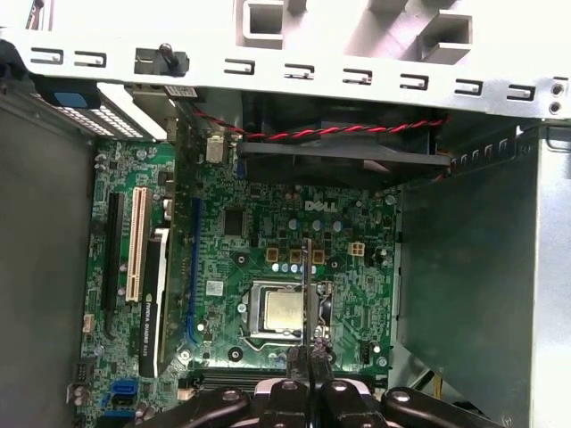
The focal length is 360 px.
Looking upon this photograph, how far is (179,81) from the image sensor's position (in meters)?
0.128

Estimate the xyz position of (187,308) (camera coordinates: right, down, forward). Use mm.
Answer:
(-71, 67, 261)

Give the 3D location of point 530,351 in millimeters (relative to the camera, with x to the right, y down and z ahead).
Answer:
(105, 57, 149)

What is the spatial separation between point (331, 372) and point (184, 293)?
0.470 ft

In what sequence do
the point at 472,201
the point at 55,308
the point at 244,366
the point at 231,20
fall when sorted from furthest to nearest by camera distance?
1. the point at 231,20
2. the point at 244,366
3. the point at 55,308
4. the point at 472,201

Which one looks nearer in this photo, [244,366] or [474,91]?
[474,91]

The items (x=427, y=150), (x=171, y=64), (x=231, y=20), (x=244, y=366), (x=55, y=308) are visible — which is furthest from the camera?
(x=231, y=20)

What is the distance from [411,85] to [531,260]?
92mm

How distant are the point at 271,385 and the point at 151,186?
0.206m

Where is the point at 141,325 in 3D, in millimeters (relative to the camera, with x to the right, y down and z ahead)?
(-84, 63, 208)

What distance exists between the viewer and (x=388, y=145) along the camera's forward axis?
14.5 cm

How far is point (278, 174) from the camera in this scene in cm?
21.0

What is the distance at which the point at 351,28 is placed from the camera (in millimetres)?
303

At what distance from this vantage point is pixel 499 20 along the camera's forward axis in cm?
31.7

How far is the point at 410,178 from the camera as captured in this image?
0.627 feet

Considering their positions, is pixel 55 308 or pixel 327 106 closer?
pixel 327 106

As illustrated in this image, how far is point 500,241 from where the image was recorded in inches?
6.77

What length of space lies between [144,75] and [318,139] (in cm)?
6.9

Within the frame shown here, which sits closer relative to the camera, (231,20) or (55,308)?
(55,308)

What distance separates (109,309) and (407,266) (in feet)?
0.769

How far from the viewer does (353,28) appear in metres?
0.303

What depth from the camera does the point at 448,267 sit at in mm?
221

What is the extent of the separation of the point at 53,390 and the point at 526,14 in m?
0.493
